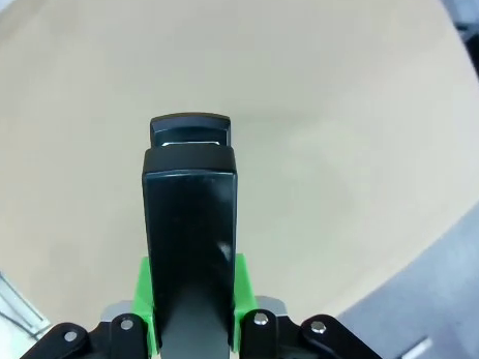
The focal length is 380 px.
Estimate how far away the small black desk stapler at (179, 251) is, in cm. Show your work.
Physical size ≈ 2.5 cm
Edge pixels: (148, 251), (235, 251)
Size in the image = 235 - 148 = 87 px
Depth = focal length × physical size / size in the image = 380 × 2.5 / 87 = 10.9 cm
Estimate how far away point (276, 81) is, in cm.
34.8
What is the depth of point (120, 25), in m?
0.33
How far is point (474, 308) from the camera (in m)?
1.55
